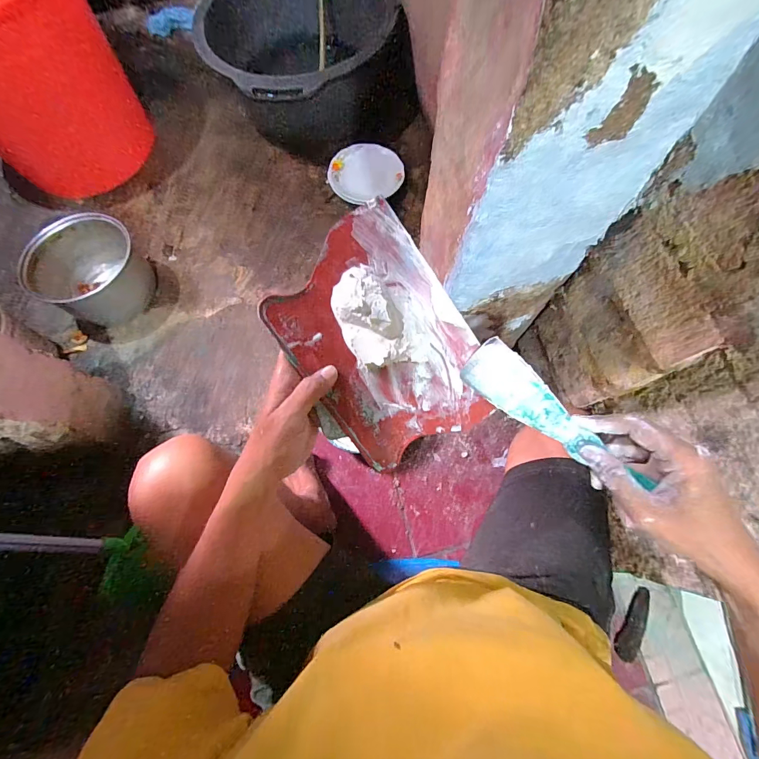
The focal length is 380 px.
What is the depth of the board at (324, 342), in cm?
31.4
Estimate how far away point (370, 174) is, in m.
1.055
